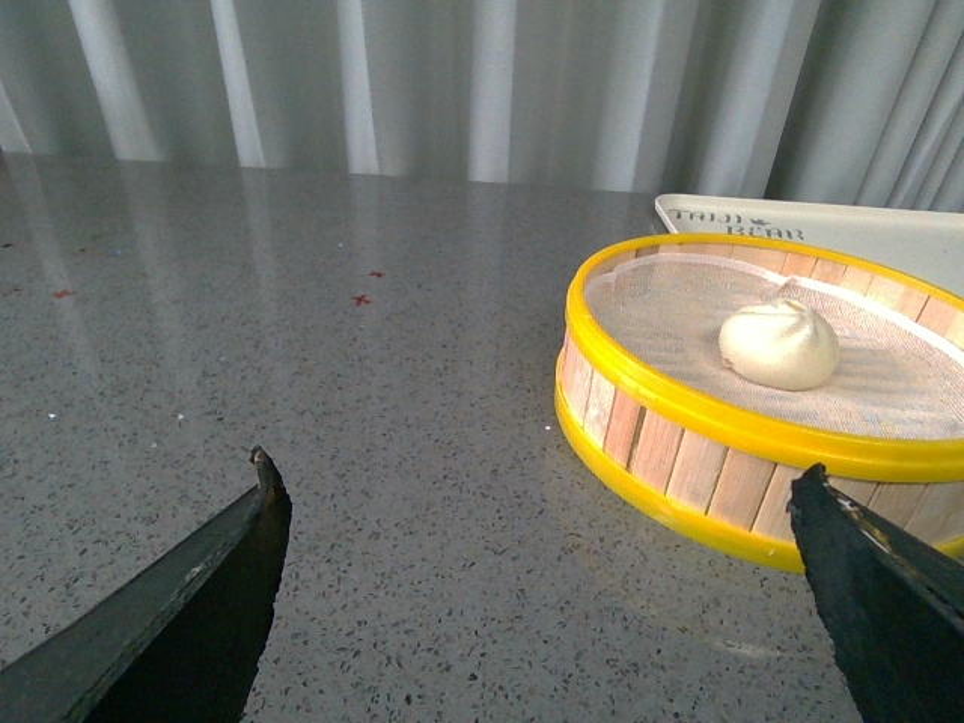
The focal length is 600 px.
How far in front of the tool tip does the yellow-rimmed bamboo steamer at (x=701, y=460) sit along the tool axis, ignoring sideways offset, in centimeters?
11.0 cm.
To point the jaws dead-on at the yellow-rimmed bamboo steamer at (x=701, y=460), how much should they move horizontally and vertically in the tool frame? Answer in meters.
You'd move 0.078 m right and 0.080 m down.
